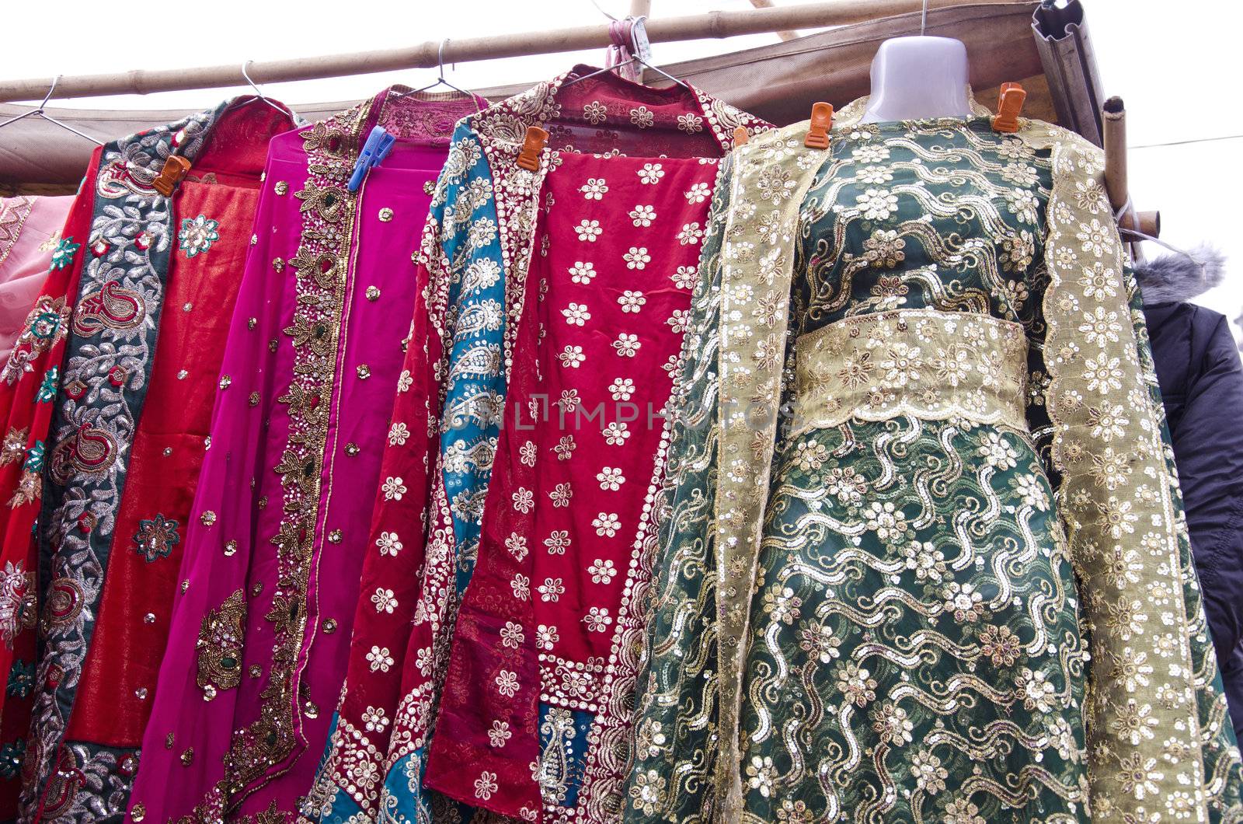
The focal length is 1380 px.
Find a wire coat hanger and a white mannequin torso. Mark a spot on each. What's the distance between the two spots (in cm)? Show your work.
Wire coat hanger: pixel (633, 57), depth ≈ 231.0 cm
White mannequin torso: pixel (919, 80), depth ≈ 211.1 cm
Gap across the image ≈ 44.2 cm
Depth gap = 231.0 − 211.1 = 19.9 cm
Total distance = √(gap across the image² + depth gap²) = √(44.2² + 19.9²) = 48.5 cm
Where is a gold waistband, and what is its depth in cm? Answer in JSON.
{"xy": [910, 368], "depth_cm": 187.3}
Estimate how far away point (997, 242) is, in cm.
193.3
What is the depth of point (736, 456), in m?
1.885
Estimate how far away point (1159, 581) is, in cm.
177.5
